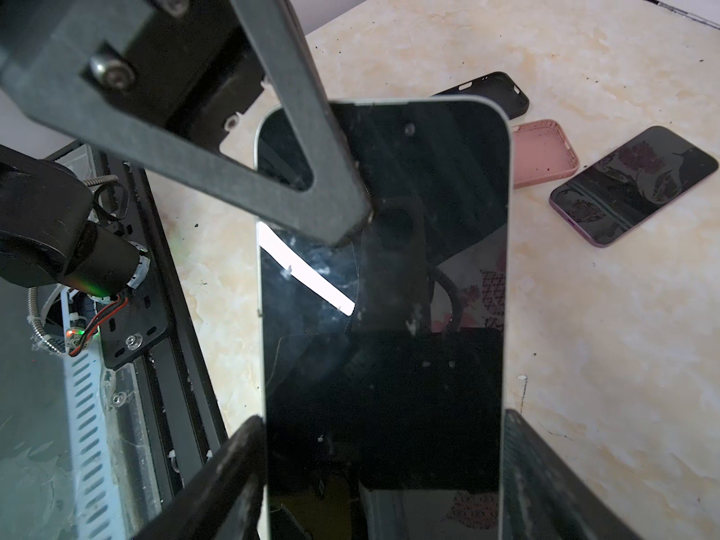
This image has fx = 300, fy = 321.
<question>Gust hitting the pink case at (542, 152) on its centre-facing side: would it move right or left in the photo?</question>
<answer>right</answer>
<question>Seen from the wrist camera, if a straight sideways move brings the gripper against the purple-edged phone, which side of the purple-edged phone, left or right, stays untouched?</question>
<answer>right</answer>
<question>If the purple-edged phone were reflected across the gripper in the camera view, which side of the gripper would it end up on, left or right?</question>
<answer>left</answer>
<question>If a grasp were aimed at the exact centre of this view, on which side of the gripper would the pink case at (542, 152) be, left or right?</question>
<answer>right</answer>
